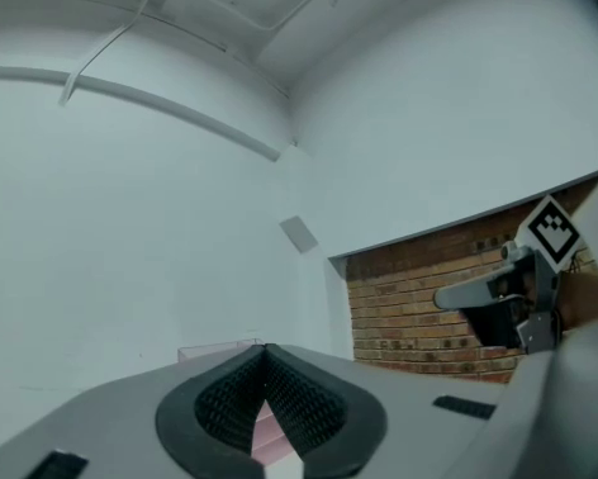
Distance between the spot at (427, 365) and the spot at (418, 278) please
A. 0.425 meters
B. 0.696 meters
A
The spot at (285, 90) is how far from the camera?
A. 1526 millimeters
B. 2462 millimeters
A
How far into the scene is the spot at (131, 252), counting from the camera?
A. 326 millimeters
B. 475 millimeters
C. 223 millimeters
B
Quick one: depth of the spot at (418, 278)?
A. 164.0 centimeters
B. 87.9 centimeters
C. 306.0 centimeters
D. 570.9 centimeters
B
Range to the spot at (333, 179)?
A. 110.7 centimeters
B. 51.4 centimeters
A
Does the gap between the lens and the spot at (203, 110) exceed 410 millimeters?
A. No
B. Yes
B
